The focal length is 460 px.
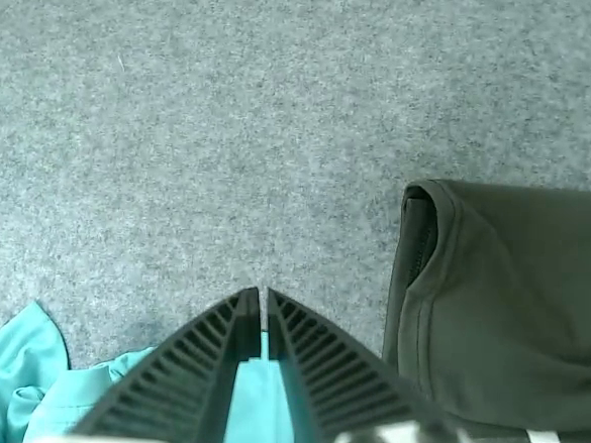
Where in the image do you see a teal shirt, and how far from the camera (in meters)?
[14, 407], 0.286 meters

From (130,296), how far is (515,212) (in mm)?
263

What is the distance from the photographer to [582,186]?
0.975 feet

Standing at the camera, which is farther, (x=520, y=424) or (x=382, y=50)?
(x=382, y=50)

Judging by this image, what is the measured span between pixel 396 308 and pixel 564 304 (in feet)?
0.33

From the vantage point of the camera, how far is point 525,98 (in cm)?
31.3

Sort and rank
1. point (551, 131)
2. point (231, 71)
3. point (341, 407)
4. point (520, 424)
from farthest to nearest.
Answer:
point (231, 71), point (551, 131), point (520, 424), point (341, 407)

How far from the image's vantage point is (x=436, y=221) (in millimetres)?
301

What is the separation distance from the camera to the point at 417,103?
0.32 m

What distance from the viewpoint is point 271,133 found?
12.95 inches

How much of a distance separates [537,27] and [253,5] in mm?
205

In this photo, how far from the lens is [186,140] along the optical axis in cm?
33.5

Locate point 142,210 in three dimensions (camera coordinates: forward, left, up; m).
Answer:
(0.328, 0.110, 0.008)

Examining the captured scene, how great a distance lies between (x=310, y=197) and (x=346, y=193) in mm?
24

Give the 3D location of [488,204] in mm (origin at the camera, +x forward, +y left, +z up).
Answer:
(301, -125, 11)

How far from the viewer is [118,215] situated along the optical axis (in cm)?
32.9

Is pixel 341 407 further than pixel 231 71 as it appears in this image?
No

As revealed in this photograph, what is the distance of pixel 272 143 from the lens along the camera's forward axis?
32.7cm
